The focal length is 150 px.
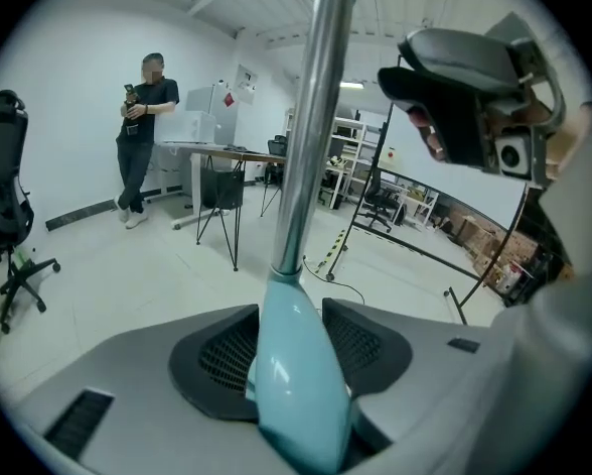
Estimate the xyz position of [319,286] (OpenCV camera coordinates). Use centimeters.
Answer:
(16.3, 34.1, 101.8)

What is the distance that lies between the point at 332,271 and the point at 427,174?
0.974 meters

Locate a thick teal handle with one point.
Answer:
(297, 377)

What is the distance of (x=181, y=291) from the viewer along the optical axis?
710 millimetres

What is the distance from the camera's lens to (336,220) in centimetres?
225.2

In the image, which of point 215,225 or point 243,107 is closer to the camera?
point 215,225

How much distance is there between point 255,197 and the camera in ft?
7.883

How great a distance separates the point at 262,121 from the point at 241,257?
2849mm

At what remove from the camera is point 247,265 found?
1.034 metres

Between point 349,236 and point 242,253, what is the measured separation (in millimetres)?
1312

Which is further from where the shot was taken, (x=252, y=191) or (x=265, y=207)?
(x=252, y=191)

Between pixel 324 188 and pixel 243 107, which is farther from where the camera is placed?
pixel 324 188

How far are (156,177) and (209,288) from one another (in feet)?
6.044

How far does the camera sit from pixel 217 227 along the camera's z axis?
1.369 metres

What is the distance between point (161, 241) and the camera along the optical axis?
986mm

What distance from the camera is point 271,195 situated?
2.680 meters

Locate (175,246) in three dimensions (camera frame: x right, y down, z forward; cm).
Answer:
(-93.7, 8.0, 99.3)

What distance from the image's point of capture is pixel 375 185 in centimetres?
223.7

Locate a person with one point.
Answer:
(143,136)
